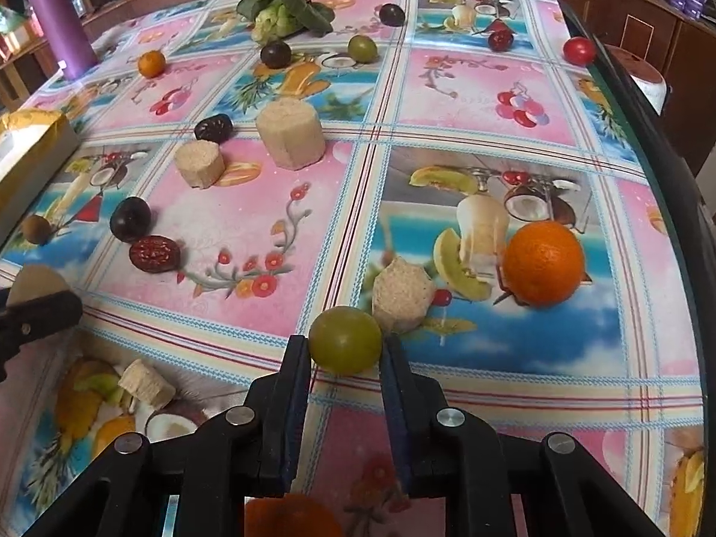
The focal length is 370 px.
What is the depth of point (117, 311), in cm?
16.6
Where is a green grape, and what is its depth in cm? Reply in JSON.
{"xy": [344, 336], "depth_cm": 11.1}
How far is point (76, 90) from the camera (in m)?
0.387
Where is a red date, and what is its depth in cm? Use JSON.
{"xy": [154, 252], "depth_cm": 16.8}
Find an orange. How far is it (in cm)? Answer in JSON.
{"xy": [545, 254], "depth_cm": 12.2}
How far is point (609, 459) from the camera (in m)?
0.098
